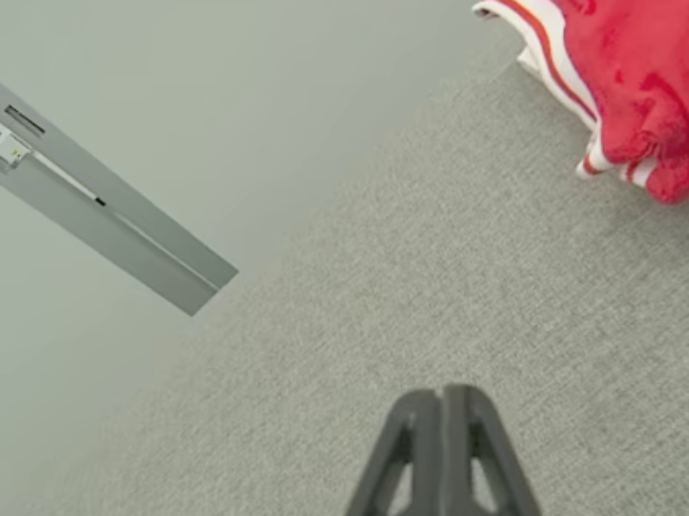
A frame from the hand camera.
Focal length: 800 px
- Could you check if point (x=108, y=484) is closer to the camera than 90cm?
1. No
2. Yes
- 2.
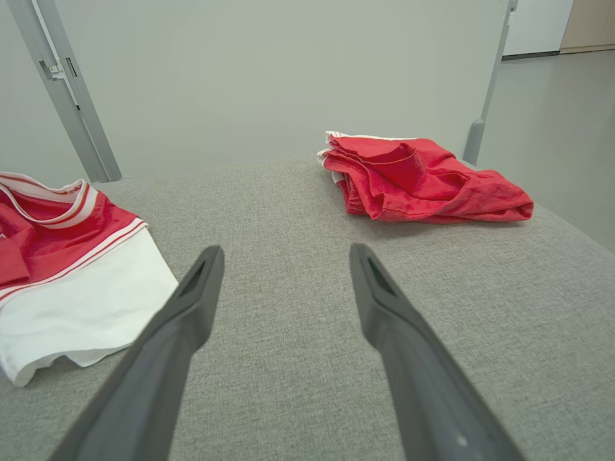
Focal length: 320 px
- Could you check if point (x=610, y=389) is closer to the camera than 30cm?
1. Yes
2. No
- 1.
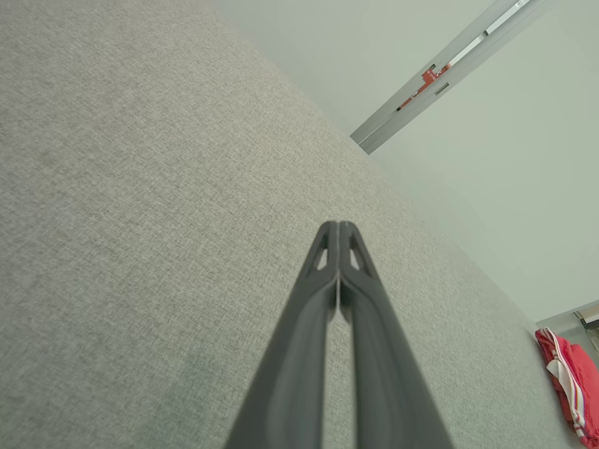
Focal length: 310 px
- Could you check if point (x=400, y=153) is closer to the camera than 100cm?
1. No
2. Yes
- 2.
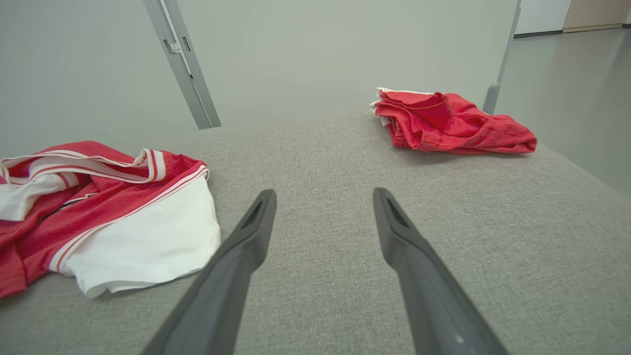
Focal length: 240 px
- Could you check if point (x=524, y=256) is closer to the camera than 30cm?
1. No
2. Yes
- 2.
